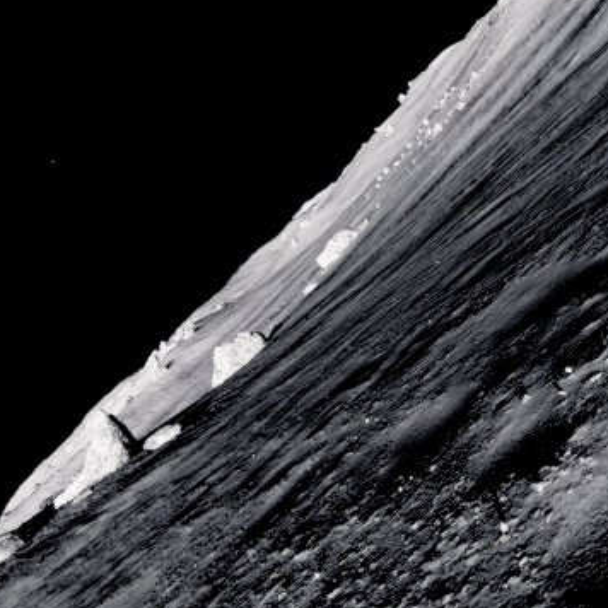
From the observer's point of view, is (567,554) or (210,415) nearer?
(567,554)

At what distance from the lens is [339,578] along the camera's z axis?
329 cm

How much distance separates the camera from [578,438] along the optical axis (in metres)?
2.55

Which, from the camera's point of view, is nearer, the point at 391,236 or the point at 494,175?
the point at 494,175

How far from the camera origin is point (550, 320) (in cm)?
403

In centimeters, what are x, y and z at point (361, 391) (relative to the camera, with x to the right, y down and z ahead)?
(76, 110, 680)

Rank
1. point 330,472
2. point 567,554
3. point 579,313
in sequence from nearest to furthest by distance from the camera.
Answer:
point 567,554, point 579,313, point 330,472

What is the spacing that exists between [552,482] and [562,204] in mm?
5828

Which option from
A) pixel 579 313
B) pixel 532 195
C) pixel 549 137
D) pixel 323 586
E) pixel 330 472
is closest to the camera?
pixel 323 586

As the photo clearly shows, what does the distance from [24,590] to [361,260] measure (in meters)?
31.0

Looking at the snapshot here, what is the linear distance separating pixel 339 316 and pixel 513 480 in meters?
15.7

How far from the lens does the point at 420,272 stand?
40.7 feet

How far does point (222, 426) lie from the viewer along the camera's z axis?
15.4 metres

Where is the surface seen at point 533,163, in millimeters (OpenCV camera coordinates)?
(6146, -3751, 13815)

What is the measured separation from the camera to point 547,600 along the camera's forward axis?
6.29 feet

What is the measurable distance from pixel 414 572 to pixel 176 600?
11.6ft

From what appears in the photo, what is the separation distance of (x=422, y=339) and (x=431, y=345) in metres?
0.58

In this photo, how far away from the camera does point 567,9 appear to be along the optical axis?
2834 inches

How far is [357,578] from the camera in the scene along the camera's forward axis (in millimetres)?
3118

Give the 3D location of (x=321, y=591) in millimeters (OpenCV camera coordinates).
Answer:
(130, 1738, 3318)

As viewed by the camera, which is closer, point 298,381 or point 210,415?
point 298,381

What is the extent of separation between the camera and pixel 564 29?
56556 mm

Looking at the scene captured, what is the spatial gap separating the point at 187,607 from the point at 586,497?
4.07 metres
